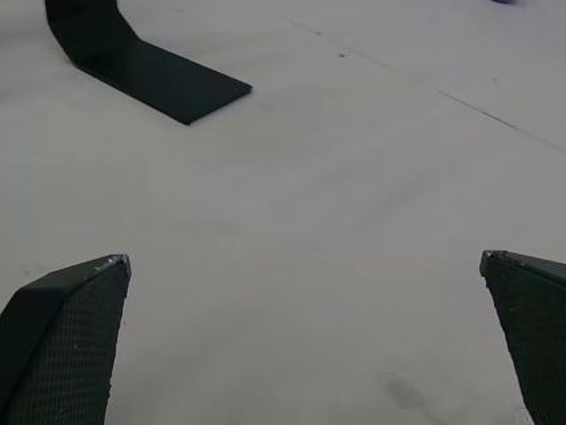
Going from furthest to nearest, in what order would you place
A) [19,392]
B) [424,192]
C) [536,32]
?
[536,32], [424,192], [19,392]

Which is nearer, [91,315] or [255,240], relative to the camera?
[91,315]

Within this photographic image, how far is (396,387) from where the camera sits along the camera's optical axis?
164 mm

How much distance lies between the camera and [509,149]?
0.945 ft

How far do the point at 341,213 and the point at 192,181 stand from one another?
6.7cm

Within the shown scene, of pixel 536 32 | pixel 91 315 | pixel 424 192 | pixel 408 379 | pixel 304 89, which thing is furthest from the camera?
pixel 536 32

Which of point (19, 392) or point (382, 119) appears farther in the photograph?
point (382, 119)

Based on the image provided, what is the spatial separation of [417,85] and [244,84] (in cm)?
11.3

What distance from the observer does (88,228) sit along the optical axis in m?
0.20

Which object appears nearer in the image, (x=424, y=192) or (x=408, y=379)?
(x=408, y=379)

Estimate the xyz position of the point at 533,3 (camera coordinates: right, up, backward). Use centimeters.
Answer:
(24.3, 20.3, -51.9)

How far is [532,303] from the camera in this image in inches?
3.54

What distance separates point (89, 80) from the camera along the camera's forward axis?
0.956ft

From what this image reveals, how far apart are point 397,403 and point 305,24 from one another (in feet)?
1.02

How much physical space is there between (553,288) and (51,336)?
7.4 cm

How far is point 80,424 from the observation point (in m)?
0.07

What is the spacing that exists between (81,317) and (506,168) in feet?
0.81

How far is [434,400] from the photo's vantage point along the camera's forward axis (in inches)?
6.41

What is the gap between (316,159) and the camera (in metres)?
0.26

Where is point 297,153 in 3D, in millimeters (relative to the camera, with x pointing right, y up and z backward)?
(7, 29, -258)

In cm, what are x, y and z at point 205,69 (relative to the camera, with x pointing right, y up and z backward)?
(-4.6, 8.4, -31.0)

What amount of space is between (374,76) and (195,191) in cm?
16.8

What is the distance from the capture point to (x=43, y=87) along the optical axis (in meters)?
0.28
